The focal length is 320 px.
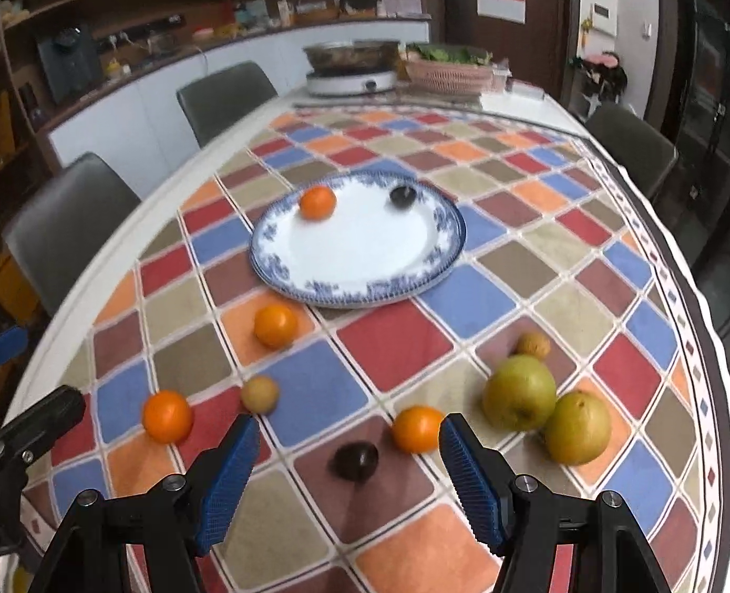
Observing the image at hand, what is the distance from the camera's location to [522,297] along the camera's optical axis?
0.268 m

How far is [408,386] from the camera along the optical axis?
22.1 cm

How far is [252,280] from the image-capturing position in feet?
0.985

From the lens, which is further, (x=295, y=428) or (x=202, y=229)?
(x=202, y=229)

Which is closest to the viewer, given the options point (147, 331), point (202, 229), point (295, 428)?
point (295, 428)

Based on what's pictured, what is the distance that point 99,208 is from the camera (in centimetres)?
62.2

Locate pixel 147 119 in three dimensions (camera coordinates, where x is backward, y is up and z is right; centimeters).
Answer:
(-83.6, 66.3, -75.4)

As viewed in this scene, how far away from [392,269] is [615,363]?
0.223m

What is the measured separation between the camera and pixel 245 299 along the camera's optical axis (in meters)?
0.285

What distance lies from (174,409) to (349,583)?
6.42 inches

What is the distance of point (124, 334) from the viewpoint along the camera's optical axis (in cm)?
26.9

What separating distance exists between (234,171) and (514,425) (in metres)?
0.516

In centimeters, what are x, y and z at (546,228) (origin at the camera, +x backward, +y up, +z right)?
(-33.6, 8.5, 21.5)

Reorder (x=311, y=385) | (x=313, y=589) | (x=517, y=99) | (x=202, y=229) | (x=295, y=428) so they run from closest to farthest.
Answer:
1. (x=313, y=589)
2. (x=295, y=428)
3. (x=311, y=385)
4. (x=202, y=229)
5. (x=517, y=99)

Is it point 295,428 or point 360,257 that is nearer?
point 295,428

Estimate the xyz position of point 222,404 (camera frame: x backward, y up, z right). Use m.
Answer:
(-0.218, -0.079, -0.107)

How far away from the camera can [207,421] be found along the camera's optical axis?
0.681 feet

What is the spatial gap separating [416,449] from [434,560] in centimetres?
7.4

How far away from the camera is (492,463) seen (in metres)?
0.081

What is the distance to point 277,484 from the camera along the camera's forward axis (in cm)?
17.8

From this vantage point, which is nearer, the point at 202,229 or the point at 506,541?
the point at 506,541

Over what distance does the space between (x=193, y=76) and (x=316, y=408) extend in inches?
56.14

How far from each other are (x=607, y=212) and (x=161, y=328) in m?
0.586
